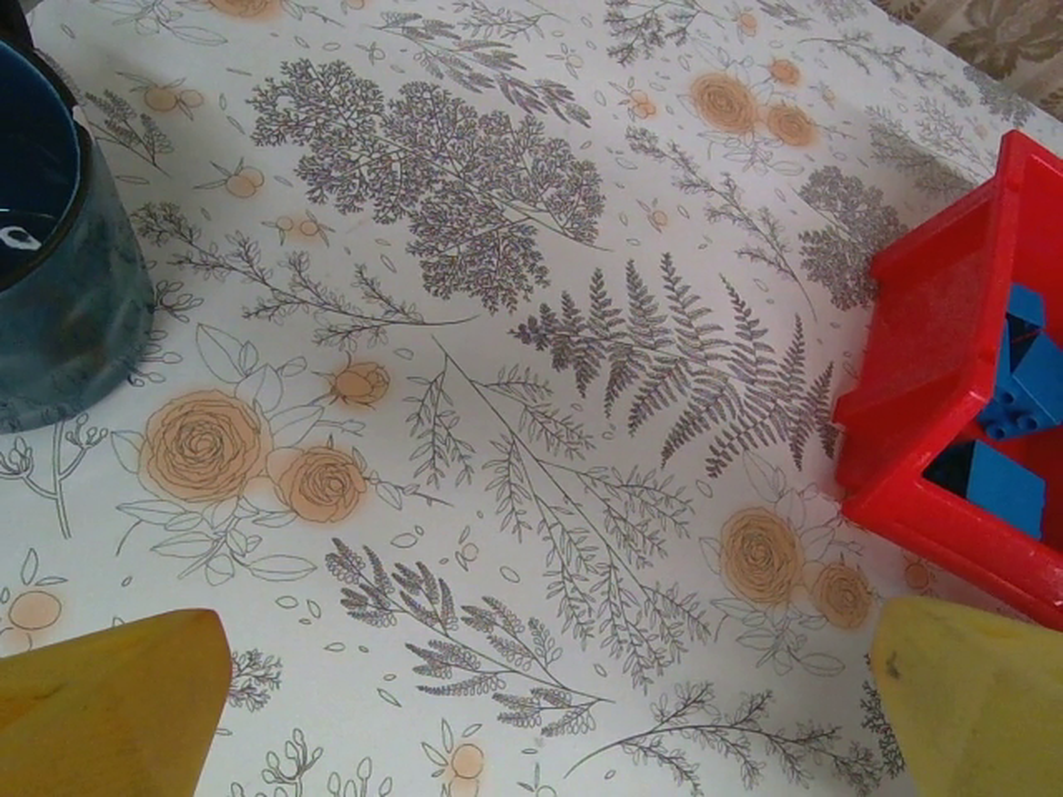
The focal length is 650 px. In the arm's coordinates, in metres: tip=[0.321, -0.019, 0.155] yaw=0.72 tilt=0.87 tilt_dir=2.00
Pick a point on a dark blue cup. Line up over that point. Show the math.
Dark blue cup: at (50, 266)
Going straight down, the gripper lands at: (415, 647)
Gap right in the picture ≈ -0.100 m
Gap up in the picture ≈ 0.082 m
Picture right, in the arm's axes = (cos(yaw), sin(yaw)) = (cos(0.72), sin(0.72)) = (0.752, 0.659)
Picture up, in the arm's axes = (-sin(yaw), cos(yaw)) = (-0.659, 0.752)
Move = gap right * picture right + gap up * picture up = -0.100 * (0.752, 0.659) + 0.082 * (-0.659, 0.752) = (-0.129, -0.004) m
Goal = tip + move = (0.321, -0.019) + (-0.129, -0.004) = (0.192, -0.023) m
Distance to move = sqrt((-0.129)^2 + (-0.004)^2) = 0.129 m
Lined up to begin with (within 0.02 m)? 0.129 >= 0.02, so no
